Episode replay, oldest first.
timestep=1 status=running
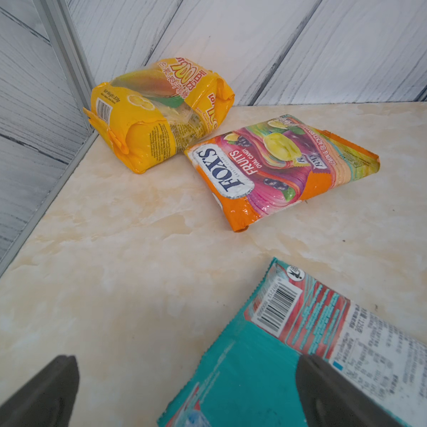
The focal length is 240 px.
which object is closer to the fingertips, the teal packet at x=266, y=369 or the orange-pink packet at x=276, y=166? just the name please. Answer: the teal packet
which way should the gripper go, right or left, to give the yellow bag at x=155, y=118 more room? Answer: right
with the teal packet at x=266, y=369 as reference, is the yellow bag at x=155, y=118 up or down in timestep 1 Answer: up
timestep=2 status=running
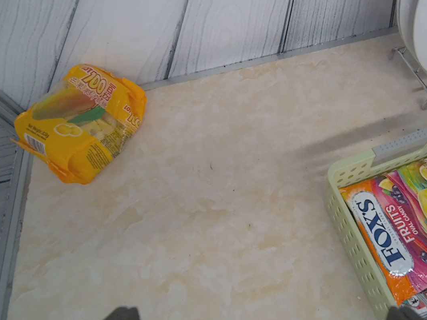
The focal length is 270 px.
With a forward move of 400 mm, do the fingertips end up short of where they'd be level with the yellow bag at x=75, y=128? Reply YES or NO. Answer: NO
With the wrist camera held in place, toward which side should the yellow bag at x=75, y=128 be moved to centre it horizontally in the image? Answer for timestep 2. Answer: right
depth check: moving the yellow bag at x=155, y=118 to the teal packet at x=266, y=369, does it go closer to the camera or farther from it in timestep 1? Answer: closer
